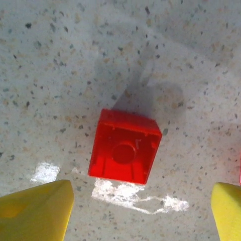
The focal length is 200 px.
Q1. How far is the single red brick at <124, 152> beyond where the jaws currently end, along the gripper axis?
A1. 0.014 meters

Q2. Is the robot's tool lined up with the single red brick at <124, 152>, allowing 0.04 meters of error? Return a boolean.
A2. true

